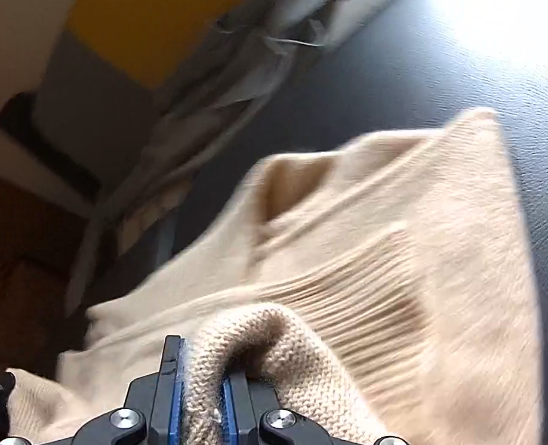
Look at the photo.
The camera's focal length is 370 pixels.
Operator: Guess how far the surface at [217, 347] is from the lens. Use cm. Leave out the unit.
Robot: 9.4
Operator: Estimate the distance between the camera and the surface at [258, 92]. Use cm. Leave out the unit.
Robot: 60.2
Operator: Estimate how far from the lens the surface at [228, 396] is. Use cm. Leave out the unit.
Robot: 8.5
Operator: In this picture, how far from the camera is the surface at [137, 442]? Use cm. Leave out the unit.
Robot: 6.5
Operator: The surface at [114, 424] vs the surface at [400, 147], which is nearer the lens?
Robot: surface at [114, 424]
